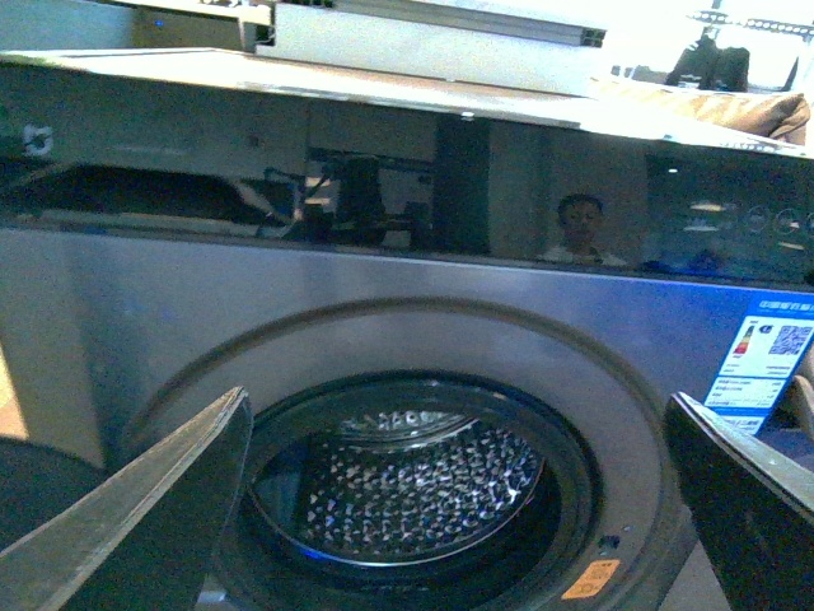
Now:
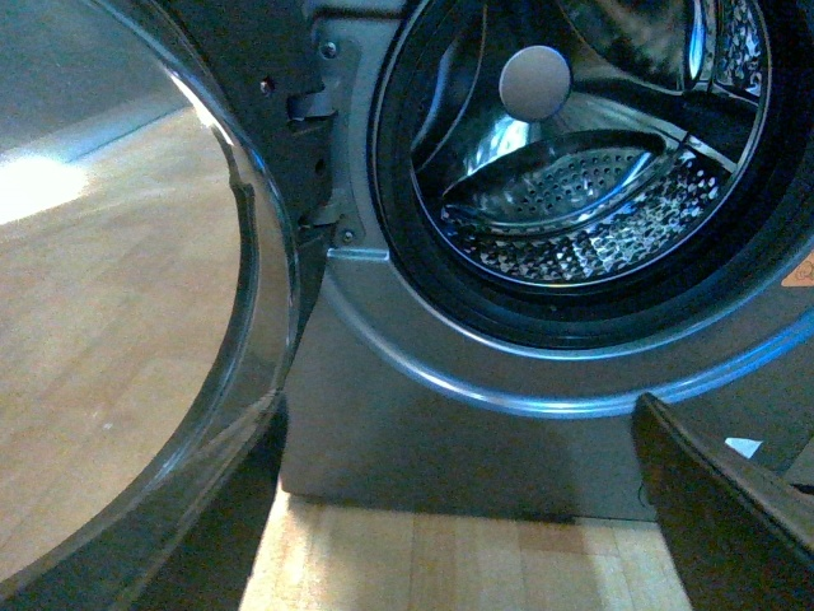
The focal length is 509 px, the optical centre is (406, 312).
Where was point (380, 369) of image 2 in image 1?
out of view
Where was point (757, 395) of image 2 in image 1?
out of view
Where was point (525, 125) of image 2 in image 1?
hidden
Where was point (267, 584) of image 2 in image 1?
out of view
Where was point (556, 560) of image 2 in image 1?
out of view
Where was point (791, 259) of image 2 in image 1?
[570, 581]
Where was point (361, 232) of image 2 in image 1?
hidden
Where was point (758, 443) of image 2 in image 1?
out of view
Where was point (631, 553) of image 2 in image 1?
out of view
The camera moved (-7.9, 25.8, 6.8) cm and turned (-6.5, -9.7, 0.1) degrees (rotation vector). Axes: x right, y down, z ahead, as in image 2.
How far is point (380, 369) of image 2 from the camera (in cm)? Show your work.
In image 1: out of view, so can't triangulate
Estimated depth: about 52.5 cm
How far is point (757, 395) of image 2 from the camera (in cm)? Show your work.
In image 1: out of view, so can't triangulate
Estimated depth: about 50.8 cm
